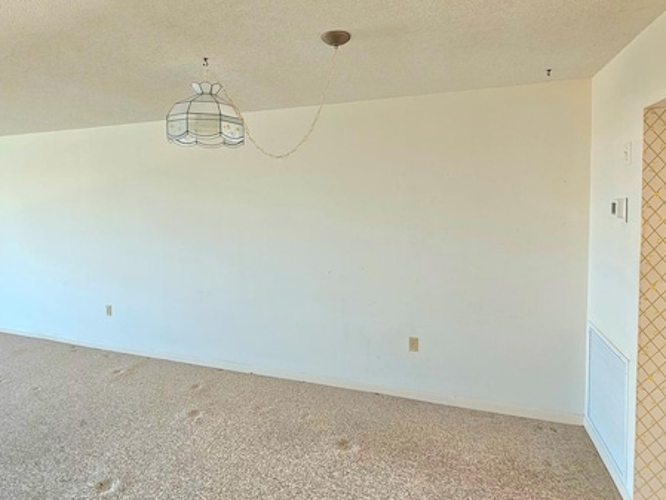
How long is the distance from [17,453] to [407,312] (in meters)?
2.84

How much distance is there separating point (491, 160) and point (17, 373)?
469cm

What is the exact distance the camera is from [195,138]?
2.16m

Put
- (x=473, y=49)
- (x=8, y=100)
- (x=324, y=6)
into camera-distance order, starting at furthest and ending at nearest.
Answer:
(x=8, y=100)
(x=473, y=49)
(x=324, y=6)

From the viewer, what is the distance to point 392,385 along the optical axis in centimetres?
326

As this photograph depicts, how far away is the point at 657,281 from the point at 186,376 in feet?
11.8

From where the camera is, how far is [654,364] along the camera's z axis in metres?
1.95

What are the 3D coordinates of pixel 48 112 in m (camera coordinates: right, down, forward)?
(-2.57, -1.26, 3.23)

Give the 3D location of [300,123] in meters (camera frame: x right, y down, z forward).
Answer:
(-0.29, -1.13, 3.23)

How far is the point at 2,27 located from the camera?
1.63 m

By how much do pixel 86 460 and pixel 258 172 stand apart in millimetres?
2413

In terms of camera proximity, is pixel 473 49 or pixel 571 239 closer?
pixel 473 49

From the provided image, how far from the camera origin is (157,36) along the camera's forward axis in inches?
68.7

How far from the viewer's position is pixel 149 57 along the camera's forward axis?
79.3 inches

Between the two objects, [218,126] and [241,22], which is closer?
[241,22]

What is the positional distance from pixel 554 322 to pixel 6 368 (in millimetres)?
4962

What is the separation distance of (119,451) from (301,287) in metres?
1.72

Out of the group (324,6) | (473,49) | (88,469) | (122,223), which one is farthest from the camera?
(122,223)

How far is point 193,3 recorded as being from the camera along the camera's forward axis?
146 cm

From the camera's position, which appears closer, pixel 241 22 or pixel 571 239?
pixel 241 22

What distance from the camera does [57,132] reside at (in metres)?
4.13

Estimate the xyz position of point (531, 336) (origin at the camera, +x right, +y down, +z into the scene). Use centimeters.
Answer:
(146, 61, 287)

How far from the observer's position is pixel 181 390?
334 cm
